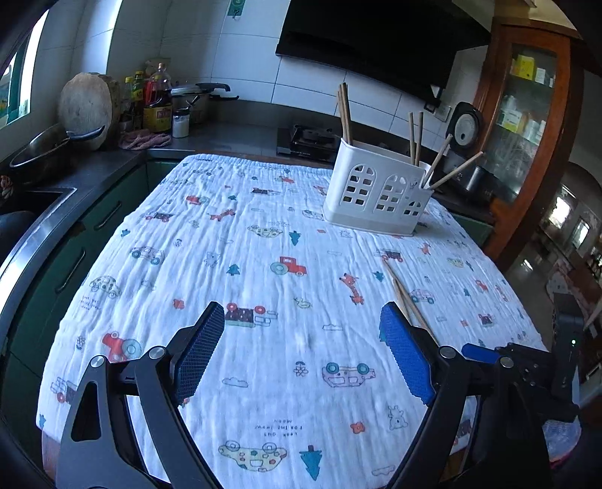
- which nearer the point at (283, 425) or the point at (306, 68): the point at (283, 425)
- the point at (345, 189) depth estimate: 15 inches
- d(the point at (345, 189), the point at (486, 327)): 13 inches
